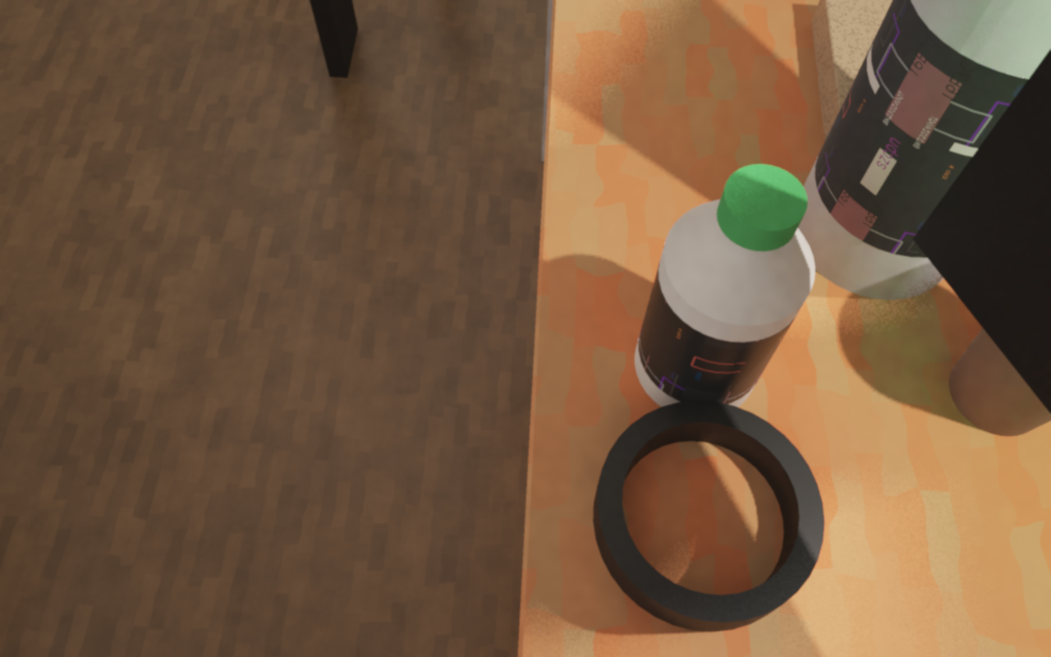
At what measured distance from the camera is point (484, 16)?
1.890 m

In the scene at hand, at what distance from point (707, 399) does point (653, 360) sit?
30 millimetres

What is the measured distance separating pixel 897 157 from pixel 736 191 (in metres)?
0.104

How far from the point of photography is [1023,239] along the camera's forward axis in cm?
23.8

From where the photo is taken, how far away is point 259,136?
1.713m

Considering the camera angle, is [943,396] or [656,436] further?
[943,396]

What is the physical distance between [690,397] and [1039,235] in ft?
0.580

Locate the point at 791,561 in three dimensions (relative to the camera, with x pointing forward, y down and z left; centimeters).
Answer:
(34.9, 9.7, -11.1)

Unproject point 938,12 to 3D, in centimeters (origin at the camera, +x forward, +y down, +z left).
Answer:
(30.9, -11.7, -15.3)

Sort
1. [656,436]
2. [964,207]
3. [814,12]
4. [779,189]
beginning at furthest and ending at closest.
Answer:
[814,12]
[656,436]
[779,189]
[964,207]

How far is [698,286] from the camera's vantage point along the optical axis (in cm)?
32.3

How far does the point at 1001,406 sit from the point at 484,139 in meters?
1.433

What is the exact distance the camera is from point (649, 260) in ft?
1.475

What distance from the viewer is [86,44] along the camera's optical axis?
6.016 ft

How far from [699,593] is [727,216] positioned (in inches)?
6.07

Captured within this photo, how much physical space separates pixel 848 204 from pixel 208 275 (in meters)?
1.369

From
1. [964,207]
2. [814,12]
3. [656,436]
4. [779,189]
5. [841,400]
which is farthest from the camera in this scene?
[814,12]

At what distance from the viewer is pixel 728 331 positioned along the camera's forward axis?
329mm

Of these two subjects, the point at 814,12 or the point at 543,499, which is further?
the point at 814,12

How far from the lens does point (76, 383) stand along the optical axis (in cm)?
144.2

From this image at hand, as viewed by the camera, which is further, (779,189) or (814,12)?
(814,12)

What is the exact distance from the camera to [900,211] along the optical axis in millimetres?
381

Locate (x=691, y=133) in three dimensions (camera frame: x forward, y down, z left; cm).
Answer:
(49.3, -11.5, -9.8)
